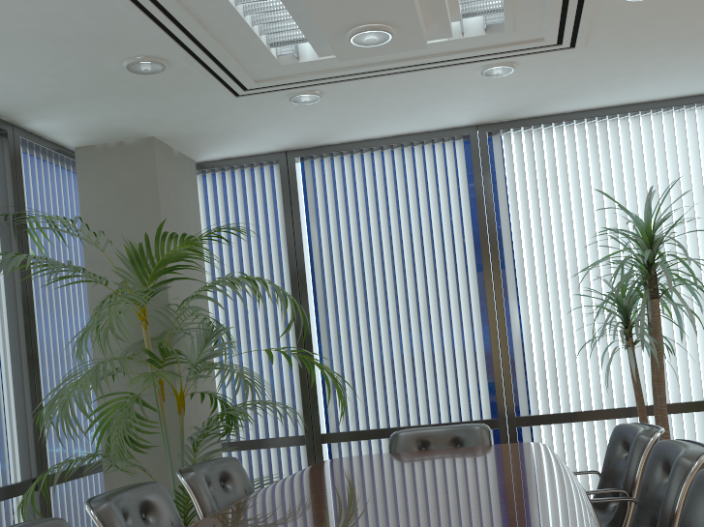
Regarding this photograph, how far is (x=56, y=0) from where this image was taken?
400 cm

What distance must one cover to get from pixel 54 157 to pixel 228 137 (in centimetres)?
123

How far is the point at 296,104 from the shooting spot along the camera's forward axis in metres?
5.78

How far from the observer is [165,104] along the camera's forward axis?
18.2ft

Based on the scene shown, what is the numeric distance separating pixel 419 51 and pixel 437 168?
188 cm

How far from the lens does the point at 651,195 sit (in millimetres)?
5427

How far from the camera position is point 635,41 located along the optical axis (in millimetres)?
5116

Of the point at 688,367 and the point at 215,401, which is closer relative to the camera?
the point at 215,401

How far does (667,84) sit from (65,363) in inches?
183

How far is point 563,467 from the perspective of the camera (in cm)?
368

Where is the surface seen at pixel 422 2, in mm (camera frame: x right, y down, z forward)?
(332, -1210, 4085)

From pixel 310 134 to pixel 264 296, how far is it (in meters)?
1.37

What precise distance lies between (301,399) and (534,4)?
3527 mm

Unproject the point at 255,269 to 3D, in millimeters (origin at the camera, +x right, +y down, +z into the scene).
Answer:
(-782, 52, 6987)

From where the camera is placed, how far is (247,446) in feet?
22.1

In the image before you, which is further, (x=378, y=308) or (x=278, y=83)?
(x=378, y=308)

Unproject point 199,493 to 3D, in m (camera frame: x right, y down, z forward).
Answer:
(-0.75, 1.13, 4.15)

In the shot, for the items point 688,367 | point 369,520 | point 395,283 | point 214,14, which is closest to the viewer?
point 369,520

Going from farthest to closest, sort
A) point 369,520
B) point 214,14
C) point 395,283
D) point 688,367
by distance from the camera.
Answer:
point 395,283
point 688,367
point 214,14
point 369,520

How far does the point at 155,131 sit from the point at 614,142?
3390 mm

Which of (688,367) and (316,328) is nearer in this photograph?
(688,367)

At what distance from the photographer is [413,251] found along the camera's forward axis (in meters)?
6.79

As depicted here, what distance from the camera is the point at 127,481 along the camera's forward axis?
5997 millimetres
